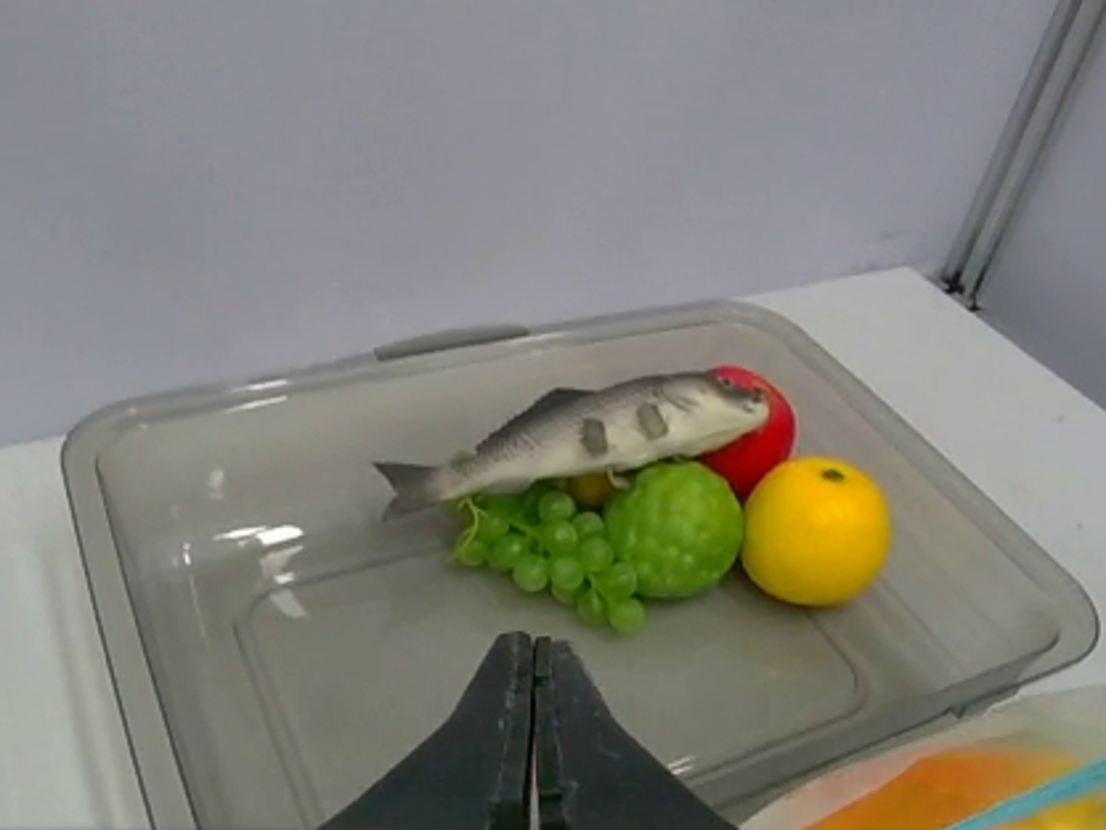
Is the green fruit at (x=677, y=523) wider than 3 cm across? Yes.
I need the yellow fruit at (x=812, y=550) at the toy fish. Do I move it left or right in the picture? Left.
Relative to the photo, should the yellow fruit at (x=812, y=550) be pushed down or up so it arrives at the toy fish? Up.
Suppose the fingers open to 4.5 cm. Is the yellow fruit at (x=812, y=550) narrow enough to slip between them? No.
